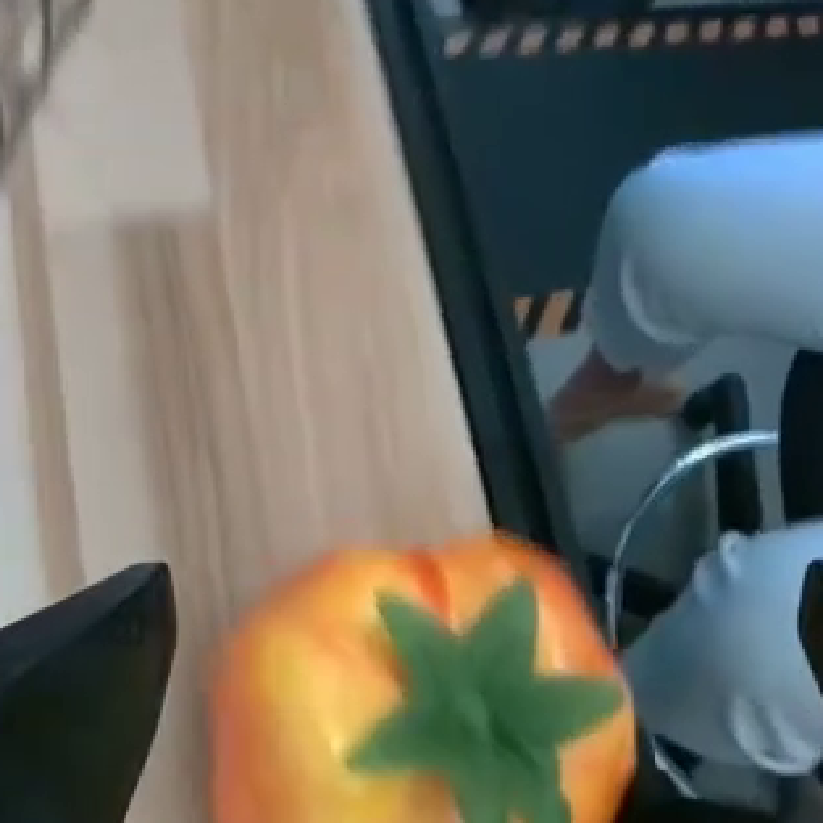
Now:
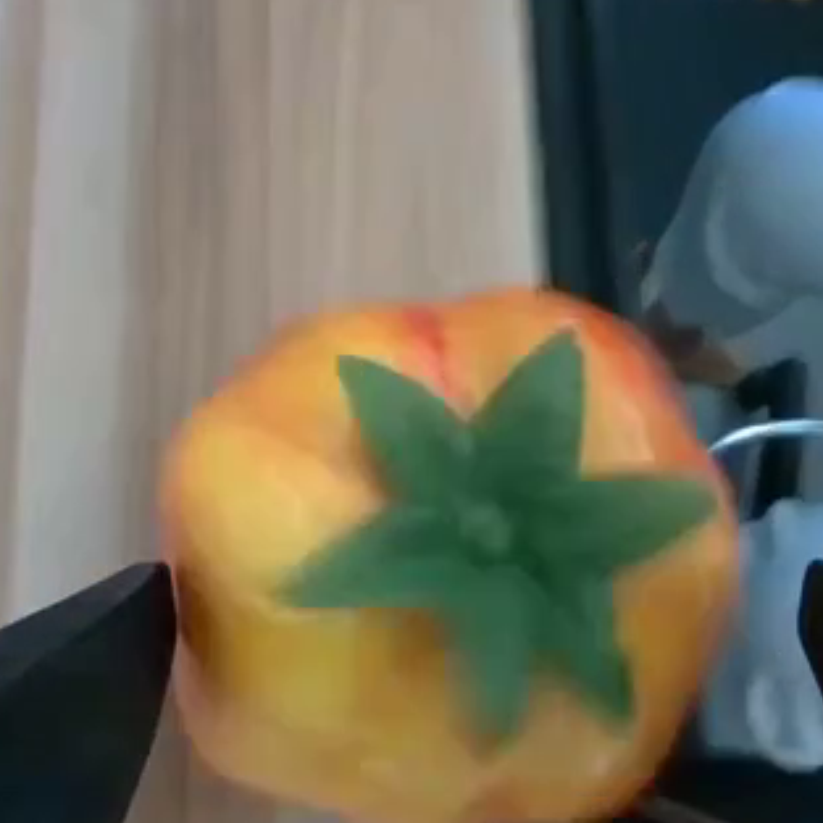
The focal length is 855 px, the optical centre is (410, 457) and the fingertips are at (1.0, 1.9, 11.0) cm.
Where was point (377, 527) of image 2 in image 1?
[396, 710]
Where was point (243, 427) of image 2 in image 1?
[293, 631]
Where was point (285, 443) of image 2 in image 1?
[326, 645]
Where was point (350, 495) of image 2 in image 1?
[377, 686]
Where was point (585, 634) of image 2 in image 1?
[541, 790]
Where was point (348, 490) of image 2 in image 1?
[375, 683]
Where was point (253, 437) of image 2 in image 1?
[302, 640]
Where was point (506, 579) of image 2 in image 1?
[488, 750]
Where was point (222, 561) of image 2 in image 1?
[280, 735]
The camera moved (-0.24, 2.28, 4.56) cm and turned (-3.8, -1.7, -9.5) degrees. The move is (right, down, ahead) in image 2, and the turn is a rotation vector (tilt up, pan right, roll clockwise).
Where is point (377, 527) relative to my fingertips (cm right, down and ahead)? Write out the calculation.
In image 1: (396, 710)
Lens distortion: small
Without the rotation = (396, 710) rotated by (3.8, 1.7, 9.5) degrees = (385, 646)
Disparity in y = 646 − 527 = 119 px
Pixels from centre = 646 − 457 = 189 px
Depth = (focal length × move down − pixels from centre × move ahead) / disparity = (855 × 2.28 − 189 × 4.56) / 119 = (1949.4 − 861.84) / 119 = 1087.56 / 119 = 9.1 cm
Right of the camera = (x − centre x) × depth / focal length = (377 − 410) × 9.1 / 855 = -0.4 cm
Down from the camera = (y − centre y) × depth / focal length = (527 − 457) × 9.1 / 855 = 0.7 cm
From the fingertips = (right, down, depth) − fingertips = (-0.4, 0.7, 9.1) − (1.0, 1.9, 11.0) = (-1.4, -1.2, -1.9) cm
If I closed now, would that point be between the fingertips? maybe
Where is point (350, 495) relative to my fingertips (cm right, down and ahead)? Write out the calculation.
In image 1: (377, 686)
Lens distortion: small
Without the rotation = (377, 686) rotated by (3.8, 1.7, 9.5) degrees = (371, 620)
Disparity in y = 620 − 495 = 125 px
Pixels from centre = 620 − 457 = 163 px
Depth = (focal length × move down − pixels from centre × move ahead) / disparity = (855 × 2.28 − 163 × 4.56) / 125 = (1949.4 − 743.28) / 125 = 1206.12 / 125 = 9.6 cm
Right of the camera = (x − centre x) × depth / focal length = (350 − 410) × 9.6 / 855 = -0.7 cm
Down from the camera = (y − centre y) × depth / focal length = (495 − 457) × 9.6 / 855 = 0.4 cm
From the fingertips = (right, down, depth) − fingertips = (-0.7, 0.4, 9.6) − (1.0, 1.9, 11.0) = (-1.7, -1.5, -1.4) cm
If I closed now, would that point be between the fingertips? no
